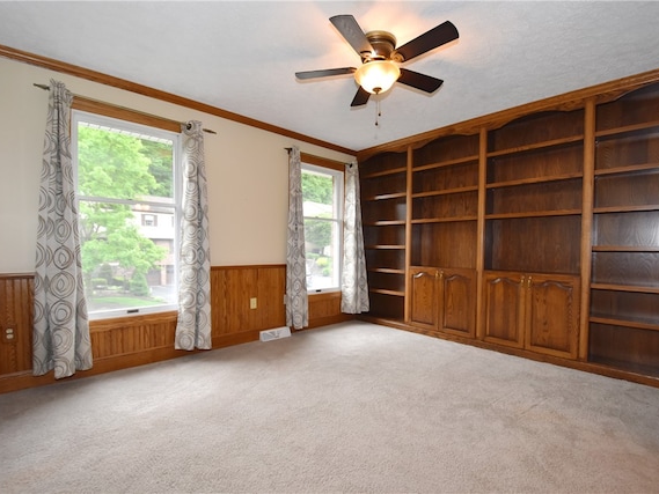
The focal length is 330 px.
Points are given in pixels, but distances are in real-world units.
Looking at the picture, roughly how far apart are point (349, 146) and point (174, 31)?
2.82 metres

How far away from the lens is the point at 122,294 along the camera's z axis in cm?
302

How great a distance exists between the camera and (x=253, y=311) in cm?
384

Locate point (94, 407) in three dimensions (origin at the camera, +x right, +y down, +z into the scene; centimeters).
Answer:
(-156, 107, 226)

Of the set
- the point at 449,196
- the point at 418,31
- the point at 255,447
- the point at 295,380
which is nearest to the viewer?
the point at 255,447

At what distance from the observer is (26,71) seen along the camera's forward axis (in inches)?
100

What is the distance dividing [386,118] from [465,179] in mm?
1290

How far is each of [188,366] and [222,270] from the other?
3.27 feet

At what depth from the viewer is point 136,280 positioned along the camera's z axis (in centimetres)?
309

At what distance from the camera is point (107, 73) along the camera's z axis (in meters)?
2.81

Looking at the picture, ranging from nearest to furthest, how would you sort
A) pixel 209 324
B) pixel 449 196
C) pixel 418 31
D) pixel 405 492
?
pixel 405 492 → pixel 418 31 → pixel 209 324 → pixel 449 196

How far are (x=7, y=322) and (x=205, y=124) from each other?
2313 mm

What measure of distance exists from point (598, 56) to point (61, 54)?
396 centimetres

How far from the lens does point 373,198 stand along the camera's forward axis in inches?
190

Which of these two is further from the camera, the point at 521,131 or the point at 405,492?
the point at 521,131

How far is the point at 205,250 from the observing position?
3.25 m

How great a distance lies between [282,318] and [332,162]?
2.25 metres

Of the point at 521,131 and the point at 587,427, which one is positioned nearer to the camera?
the point at 587,427

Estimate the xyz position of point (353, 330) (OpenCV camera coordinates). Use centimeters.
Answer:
(33, 110, 435)

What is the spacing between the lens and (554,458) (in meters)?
1.68

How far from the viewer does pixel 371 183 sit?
5.17 m

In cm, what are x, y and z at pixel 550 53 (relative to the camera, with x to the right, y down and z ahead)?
(160, -140, 233)

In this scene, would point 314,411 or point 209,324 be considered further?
point 209,324
